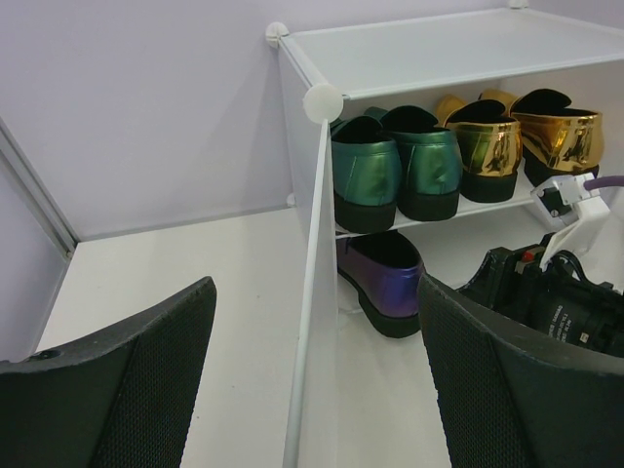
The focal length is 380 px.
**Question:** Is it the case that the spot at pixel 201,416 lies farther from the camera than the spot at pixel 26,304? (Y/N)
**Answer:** N

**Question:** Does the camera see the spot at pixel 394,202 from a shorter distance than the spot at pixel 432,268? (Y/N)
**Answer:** Y

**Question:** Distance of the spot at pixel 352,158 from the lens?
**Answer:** Around 42.3 cm.

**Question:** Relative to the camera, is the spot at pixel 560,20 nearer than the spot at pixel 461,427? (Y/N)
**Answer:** N

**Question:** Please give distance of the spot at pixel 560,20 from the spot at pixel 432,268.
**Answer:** Approximately 39.5 cm.

